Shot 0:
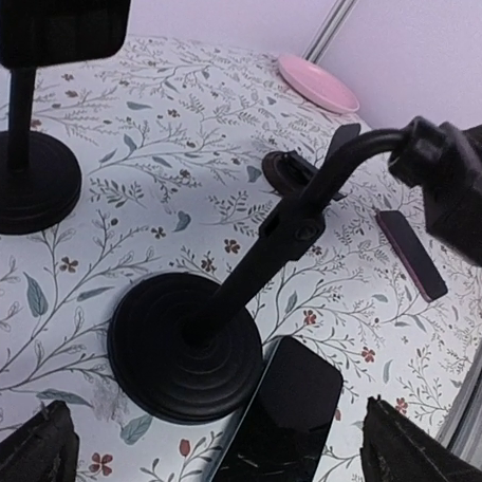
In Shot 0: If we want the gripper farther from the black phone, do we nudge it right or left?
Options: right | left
right
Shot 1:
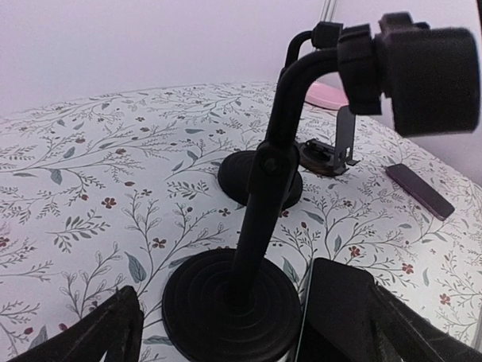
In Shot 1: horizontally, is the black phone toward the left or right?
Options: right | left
right
